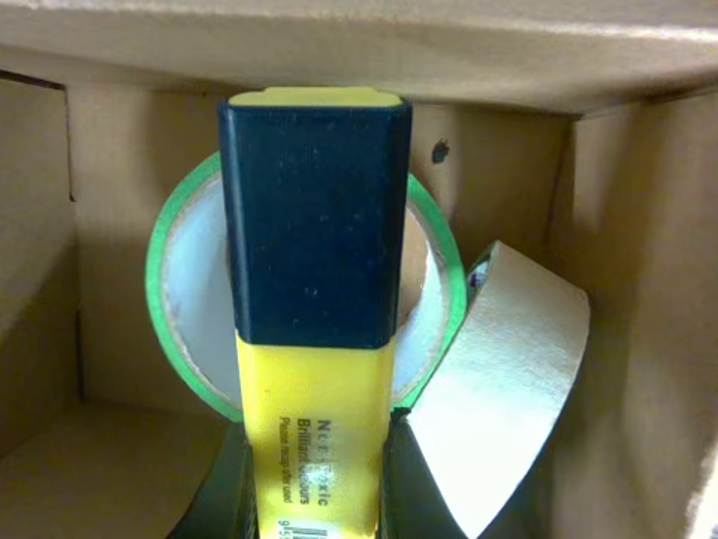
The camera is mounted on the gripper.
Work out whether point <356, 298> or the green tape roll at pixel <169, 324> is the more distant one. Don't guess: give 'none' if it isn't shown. green tape roll at pixel <169, 324>
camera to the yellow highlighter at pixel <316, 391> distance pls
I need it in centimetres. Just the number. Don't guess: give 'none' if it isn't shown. 7.4
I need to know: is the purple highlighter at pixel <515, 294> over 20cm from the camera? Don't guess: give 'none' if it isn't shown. none
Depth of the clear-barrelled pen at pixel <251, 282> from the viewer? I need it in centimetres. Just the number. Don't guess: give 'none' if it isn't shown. none
